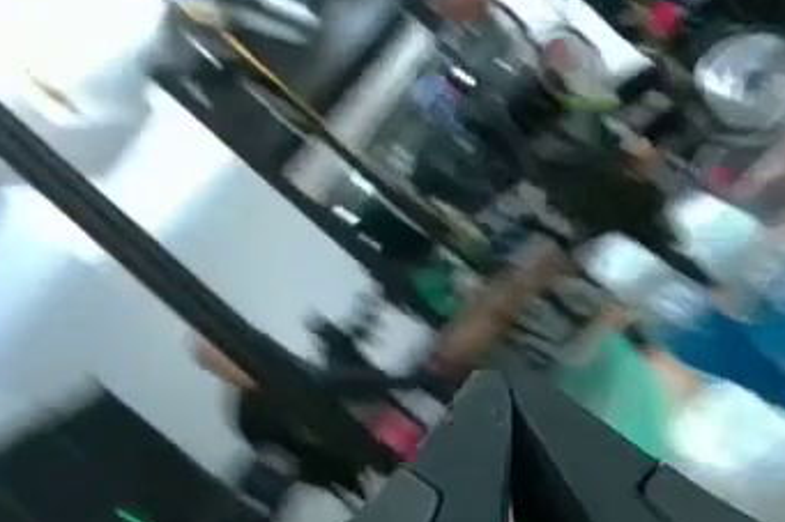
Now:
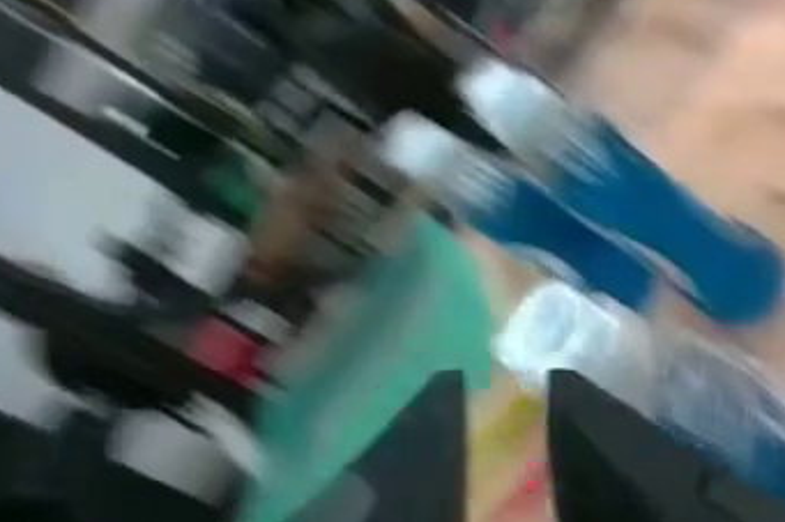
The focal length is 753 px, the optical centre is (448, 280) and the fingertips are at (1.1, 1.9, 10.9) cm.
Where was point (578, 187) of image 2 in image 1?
[777, 320]
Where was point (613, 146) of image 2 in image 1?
out of view
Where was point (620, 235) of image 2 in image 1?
out of view
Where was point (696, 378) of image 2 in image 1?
out of view
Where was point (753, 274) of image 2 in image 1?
out of view
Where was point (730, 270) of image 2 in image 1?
out of view
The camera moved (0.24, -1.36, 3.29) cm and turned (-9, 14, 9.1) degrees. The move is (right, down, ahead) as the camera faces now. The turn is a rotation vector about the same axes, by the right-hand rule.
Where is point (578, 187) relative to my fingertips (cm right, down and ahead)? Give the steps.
Same point in image 1: (777, 320)
Lens distortion: small
With the camera's turn undone = (777, 320) rotated by (9, -14, -9.1) degrees = (570, 167)
Disparity in y = 167 − 187 = -20 px
Pixels from centre = 167 − 280 = -113 px
Depth = (focal length × move down − pixels from centre × move ahead) ÷ disparity = (753 × (-1.36) − (-113) × 3.29) ÷ (-20) = (-1024.08 − (-371.77)) ÷ (-20) = -652.31 ÷ (-20) = 32.6 cm
Right of the camera = (x − centre x) × depth ÷ focal length = (578 − 448) × 32.6 ÷ 753 = 5.6 cm
Down from the camera = (y − centre y) × depth ÷ focal length = (187 − 280) × 32.6 ÷ 753 = -4.0 cm
From the fingertips = (right, down, depth) − fingertips = (5.6, -4.0, 32.6) − (1.1, 1.9, 10.9) = (4.5, -5.9, 21.7) cm
Would closing now pinch that exact spot? no
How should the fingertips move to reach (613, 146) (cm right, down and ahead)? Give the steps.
Same point in image 1: out of view, so can't triangulate
Estimated depth ≈ 31.8 cm
Right of the camera = (x − centre x) × depth ÷ focal length = (613 − 448) × 31.8 ÷ 753 = 7.0 cm
Down from the camera = (y − centre y) × depth ÷ focal length = (146 − 280) × 31.8 ÷ 753 = -5.7 cm
From the fingertips = (right, down, depth) − fingertips = (7.0, -5.7, 31.8) − (1.1, 1.9, 10.9) = (5.9, -7.6, 20.9) cm
Would closing now pinch that exact spot? no
